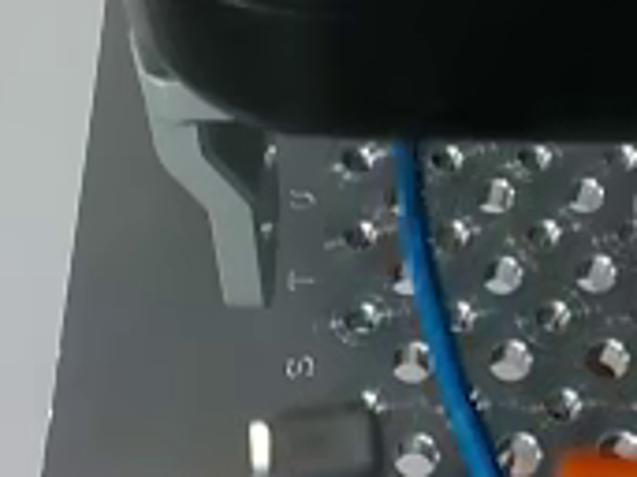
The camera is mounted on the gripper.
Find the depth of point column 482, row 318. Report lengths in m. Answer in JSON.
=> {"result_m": 0.235}
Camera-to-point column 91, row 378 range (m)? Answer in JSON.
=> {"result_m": 0.231}
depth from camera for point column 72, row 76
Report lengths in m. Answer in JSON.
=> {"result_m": 0.275}
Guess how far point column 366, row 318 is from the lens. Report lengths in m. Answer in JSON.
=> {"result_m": 0.236}
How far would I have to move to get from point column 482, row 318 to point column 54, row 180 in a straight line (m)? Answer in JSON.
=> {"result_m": 0.101}
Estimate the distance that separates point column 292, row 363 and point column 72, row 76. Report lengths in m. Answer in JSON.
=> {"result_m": 0.094}
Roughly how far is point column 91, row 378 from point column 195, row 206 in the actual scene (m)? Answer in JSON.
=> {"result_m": 0.044}
